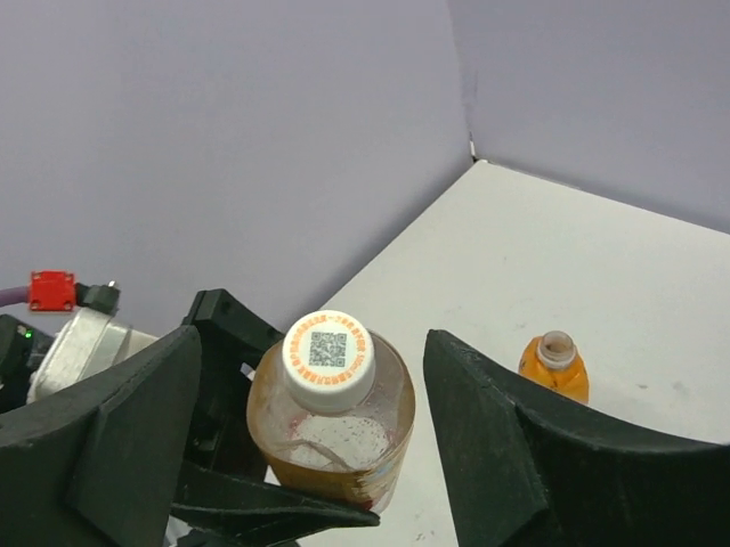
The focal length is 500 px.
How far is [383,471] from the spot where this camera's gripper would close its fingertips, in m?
0.084

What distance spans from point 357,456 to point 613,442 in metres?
0.128

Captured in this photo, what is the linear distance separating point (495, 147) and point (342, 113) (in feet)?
1.168

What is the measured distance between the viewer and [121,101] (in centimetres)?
50.4

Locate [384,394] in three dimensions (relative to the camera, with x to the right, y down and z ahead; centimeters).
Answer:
(0.7, 4.3, 17.6)

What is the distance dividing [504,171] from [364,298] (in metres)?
0.369

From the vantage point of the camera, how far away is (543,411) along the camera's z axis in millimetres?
85

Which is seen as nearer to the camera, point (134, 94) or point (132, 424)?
point (132, 424)

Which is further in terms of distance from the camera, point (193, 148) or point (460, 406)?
point (193, 148)

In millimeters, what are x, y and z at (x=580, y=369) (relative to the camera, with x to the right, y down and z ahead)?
(192, 87, 462)

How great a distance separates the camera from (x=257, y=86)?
2.003ft

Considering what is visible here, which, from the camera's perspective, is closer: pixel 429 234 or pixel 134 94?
pixel 134 94

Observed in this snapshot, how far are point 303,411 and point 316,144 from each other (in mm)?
591

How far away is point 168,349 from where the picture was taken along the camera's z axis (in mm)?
116

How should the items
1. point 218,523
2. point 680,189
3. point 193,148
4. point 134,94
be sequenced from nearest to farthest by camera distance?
1. point 218,523
2. point 134,94
3. point 193,148
4. point 680,189

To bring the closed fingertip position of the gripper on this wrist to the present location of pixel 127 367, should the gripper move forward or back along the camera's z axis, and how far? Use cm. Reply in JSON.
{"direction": "back", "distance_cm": 4.6}

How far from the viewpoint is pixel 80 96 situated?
0.474 m

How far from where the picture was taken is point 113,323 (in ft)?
0.670

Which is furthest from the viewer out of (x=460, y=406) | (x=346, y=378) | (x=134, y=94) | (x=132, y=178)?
(x=132, y=178)

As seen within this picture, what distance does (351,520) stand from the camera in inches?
9.91

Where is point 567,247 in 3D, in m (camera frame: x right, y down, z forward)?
(0.311, -0.040, 0.795)

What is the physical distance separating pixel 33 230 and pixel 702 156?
0.828m

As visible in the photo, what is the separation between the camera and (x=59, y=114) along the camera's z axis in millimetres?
468

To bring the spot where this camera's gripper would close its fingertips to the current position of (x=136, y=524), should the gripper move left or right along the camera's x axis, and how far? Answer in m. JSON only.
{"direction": "left", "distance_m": 0.029}

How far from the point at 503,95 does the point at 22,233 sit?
2.420ft

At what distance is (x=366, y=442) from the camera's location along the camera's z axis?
178 millimetres

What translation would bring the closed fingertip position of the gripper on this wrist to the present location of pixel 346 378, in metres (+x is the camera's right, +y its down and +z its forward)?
(0.011, 0.014, 0.002)
